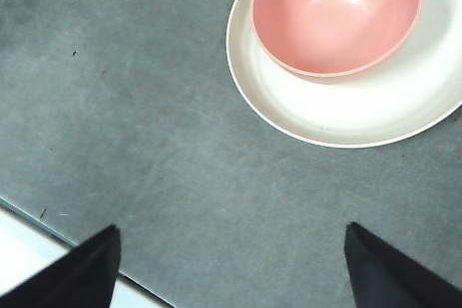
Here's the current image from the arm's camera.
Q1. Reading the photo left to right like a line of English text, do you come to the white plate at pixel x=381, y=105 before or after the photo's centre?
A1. after

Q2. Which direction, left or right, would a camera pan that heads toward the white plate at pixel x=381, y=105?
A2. right

